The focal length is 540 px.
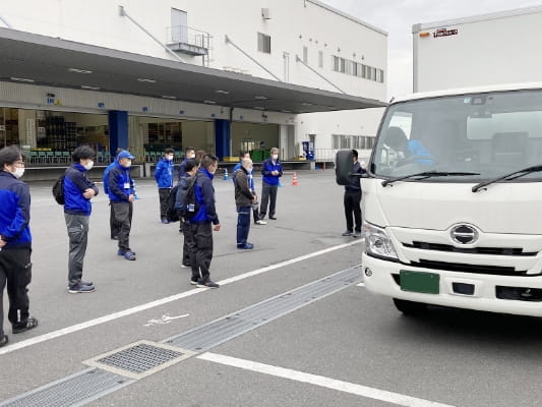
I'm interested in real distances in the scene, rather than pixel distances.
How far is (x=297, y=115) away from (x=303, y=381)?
4291cm

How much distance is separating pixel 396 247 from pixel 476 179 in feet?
2.87

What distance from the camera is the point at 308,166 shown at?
146 feet

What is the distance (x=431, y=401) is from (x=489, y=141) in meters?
2.29

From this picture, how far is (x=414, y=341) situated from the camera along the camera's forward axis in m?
4.90

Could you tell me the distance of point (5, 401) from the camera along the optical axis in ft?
12.5

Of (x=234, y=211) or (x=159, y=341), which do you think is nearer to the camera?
(x=159, y=341)

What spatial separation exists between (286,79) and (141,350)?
37.8 m

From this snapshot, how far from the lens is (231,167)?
123 feet

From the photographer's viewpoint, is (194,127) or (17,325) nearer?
(17,325)

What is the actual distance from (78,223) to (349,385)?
4237 millimetres

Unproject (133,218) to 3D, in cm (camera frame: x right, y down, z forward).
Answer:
(-343, 37, 1356)

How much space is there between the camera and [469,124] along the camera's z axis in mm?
4906

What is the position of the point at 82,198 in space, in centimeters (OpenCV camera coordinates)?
(-235, -6, 678)

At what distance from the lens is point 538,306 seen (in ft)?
13.3

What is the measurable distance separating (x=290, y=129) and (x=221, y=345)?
4194 centimetres

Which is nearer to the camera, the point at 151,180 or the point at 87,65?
the point at 87,65

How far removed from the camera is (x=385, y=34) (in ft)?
178

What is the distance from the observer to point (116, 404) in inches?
147

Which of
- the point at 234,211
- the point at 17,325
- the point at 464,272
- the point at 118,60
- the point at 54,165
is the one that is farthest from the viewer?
the point at 54,165

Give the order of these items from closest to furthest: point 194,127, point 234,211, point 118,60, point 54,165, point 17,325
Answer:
point 17,325
point 234,211
point 118,60
point 54,165
point 194,127

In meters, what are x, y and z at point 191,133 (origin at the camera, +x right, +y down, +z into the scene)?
(-6.79, -5.97, 46.32)

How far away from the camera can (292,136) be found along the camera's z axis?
4607 cm
